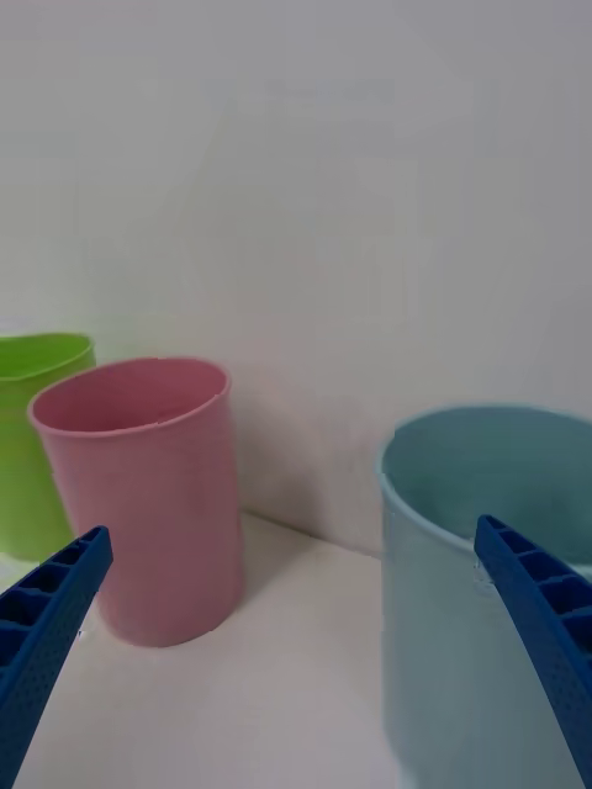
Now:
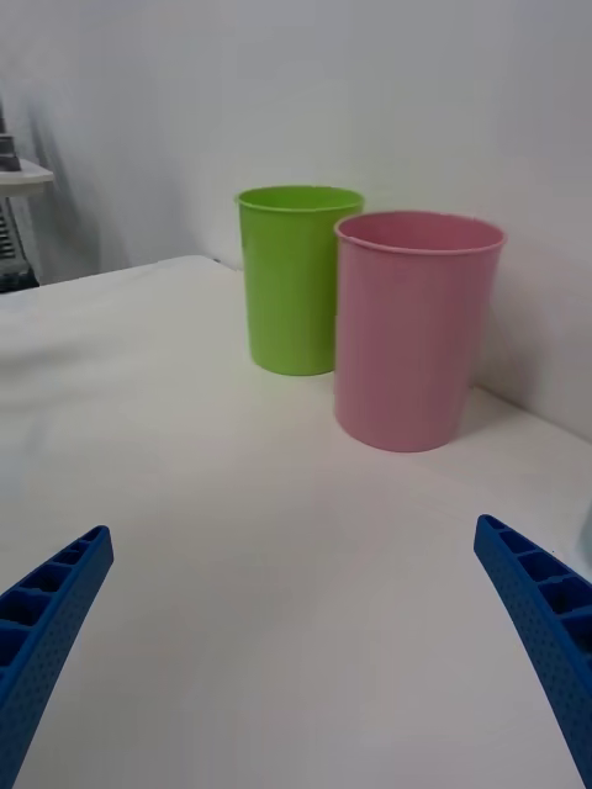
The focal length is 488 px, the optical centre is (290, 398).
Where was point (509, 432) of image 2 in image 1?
[303, 572]
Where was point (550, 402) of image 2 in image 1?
[338, 526]
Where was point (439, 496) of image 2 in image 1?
[225, 697]
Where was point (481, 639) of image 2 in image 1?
out of view
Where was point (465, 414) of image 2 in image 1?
[256, 562]
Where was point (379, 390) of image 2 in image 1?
[132, 583]
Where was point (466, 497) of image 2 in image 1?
[257, 688]
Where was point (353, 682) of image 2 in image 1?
out of view
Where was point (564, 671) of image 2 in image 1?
on the gripper
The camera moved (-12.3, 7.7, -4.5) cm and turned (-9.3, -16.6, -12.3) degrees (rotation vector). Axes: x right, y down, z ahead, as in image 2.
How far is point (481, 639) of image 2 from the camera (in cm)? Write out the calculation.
In image 1: out of view, so can't triangulate
Estimated depth ≈ 34.7 cm
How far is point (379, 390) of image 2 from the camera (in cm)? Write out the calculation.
In image 1: (132, 583)
Lens distortion: small
With the camera's turn undone = (132, 583) rotated by (9.3, 16.6, 12.3) degrees = (257, 470)
Parallax in x = 257 − 379 = -122 px
Pixels from centre = 257 − 290 = -33 px
Depth = (focal length × move right − pixels from centre × move ahead) ÷ parallax = (488 × (-12.3) − (-33) × (-4.5)) ÷ (-122) = (-6002.4 − 148.5) ÷ (-122) = -6150.9 ÷ (-122) = 50.4 cm
